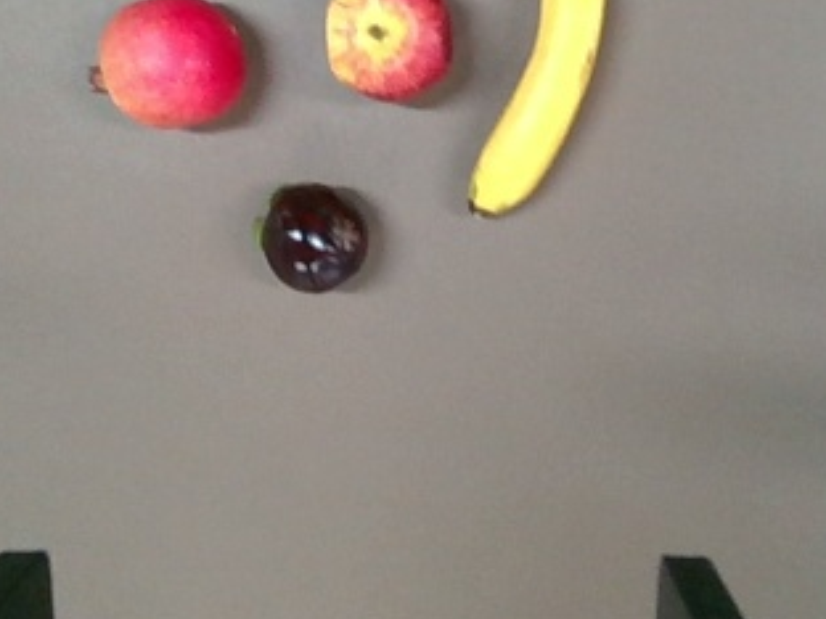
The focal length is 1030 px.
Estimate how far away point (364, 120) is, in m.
0.602
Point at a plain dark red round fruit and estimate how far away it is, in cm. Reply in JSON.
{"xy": [313, 234], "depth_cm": 55.9}
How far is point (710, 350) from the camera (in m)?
0.584
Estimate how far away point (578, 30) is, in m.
0.544
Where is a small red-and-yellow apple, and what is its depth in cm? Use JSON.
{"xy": [390, 22], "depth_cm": 53.0}
